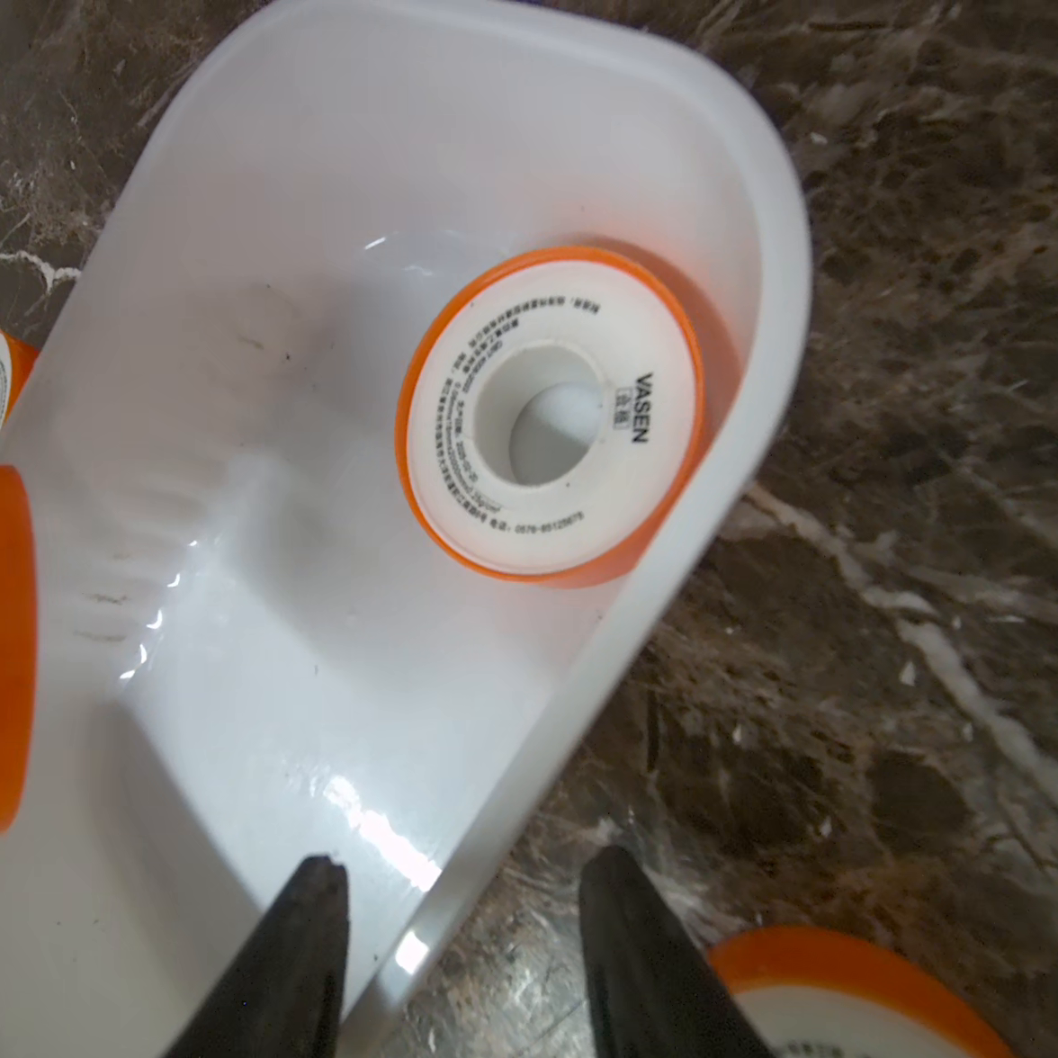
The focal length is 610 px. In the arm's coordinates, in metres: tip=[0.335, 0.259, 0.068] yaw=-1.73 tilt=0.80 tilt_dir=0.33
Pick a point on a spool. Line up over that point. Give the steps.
Spool: at (552, 395)
Going straight down, the gripper lands at: (467, 880)
Error right in the picture ≈ 0.004 m
Error up in the picture ≈ 0.092 m
Picture right, in the arm's axes = (cos(yaw), sin(yaw)) = (cos(-1.73), sin(-1.73)) = (-0.159, -0.987)
Picture up, in the arm's axes = (-sin(yaw), cos(yaw)) = (0.987, -0.159)
Move = error right · picture right + error up · picture up = 0.004 · (-0.159, -0.987) + 0.092 · (0.987, -0.159) = (0.090, -0.019) m
New position = tip + move = (0.335, 0.259) + (0.090, -0.019) = (0.425, 0.240) m
Distance to move = √(0.090² + (-0.019)²) = 0.092 m
Lined up before moving (within 0.02 m)? 0.092 ≥ 0.02, so no
